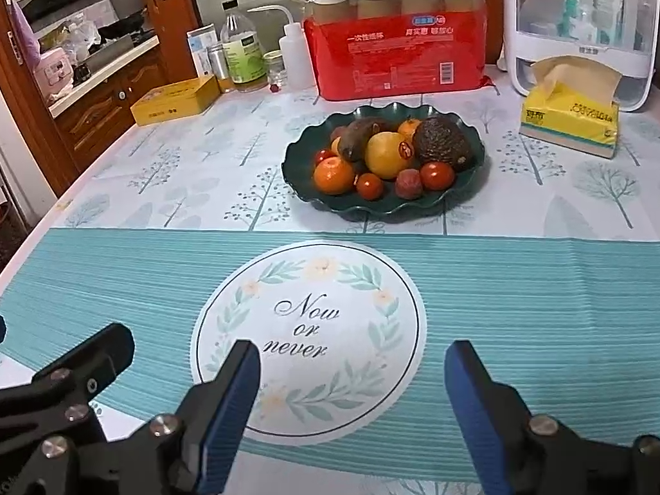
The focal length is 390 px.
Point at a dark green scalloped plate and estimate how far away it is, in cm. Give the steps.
Position in the image: (298, 166)
Endpoints: (282, 168), (484, 151)
Size in pixels = sqrt((484 - 282)^2 + (168 - 151)^2) = 203 px
Actual size: about 24.2 cm
Distance from the camera = focal length * actual size / size in pixels = 390 * 24.2 / 203 = 46.5 cm
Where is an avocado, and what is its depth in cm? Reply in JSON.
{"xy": [441, 140], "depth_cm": 40.6}
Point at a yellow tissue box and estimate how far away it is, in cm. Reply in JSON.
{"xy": [191, 97], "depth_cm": 68.8}
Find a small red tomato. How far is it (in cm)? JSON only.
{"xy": [437, 175], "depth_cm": 40.1}
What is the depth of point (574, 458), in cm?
6.5
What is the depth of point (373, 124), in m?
0.45
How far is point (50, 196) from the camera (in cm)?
122.7
